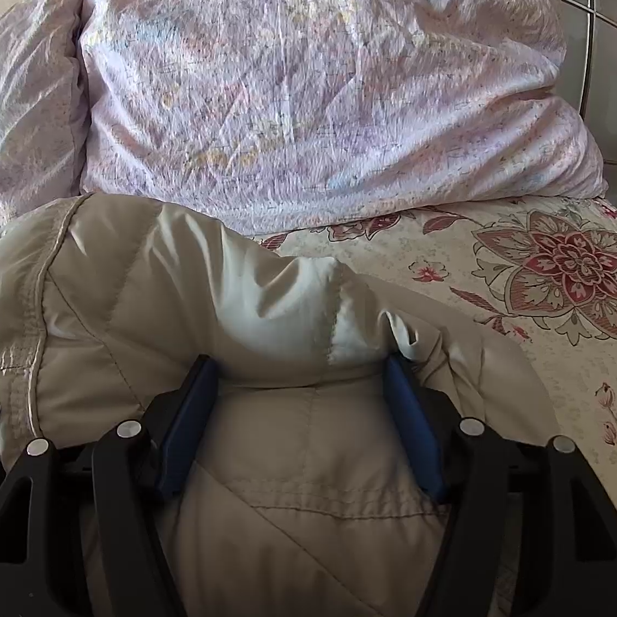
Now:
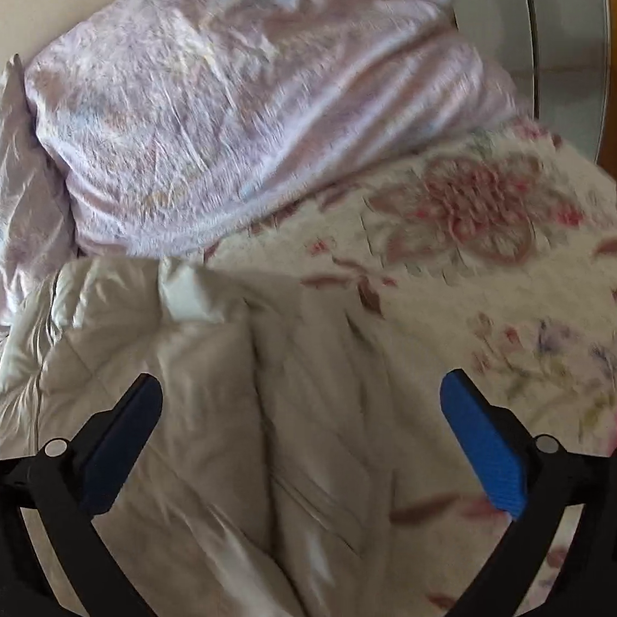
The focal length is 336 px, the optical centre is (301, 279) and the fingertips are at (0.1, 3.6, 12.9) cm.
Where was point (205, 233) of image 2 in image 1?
[265, 219]
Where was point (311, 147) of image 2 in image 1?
[430, 156]
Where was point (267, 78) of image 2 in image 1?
[405, 63]
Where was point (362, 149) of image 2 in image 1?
[478, 178]
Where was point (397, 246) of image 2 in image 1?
[519, 292]
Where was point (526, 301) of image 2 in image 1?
out of view
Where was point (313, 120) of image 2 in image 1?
[445, 127]
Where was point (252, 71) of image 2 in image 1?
[393, 47]
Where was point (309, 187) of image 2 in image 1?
[416, 201]
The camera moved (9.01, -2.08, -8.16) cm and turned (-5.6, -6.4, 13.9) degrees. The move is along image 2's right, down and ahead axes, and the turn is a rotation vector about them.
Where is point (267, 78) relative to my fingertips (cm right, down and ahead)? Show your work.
In image 1: (405, 63)
Lens distortion: too large to triangulate
Estimated depth ≈ 27.0 cm
Right of the camera ≈ -3.2 cm
Down from the camera ≈ -18.6 cm
Offset = (right, down, depth) − fingertips = (-3.2, -18.6, 27.0) − (0.1, 3.6, 12.9) = (-3.3, -22.2, 14.1) cm
If I closed now, would that point be between the fingertips? no
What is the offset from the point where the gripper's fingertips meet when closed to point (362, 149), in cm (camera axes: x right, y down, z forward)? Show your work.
In image 1: (478, 178)
Lens distortion: too large to triangulate
Estimated depth ≈ 30.2 cm
Right of the camera ≈ 5.8 cm
Down from the camera ≈ -12.6 cm
Offset = (right, down, depth) − fingertips = (5.8, -12.6, 30.2) − (0.1, 3.6, 12.9) = (5.7, -16.2, 17.3) cm
If I closed now, would that point be between the fingertips? no
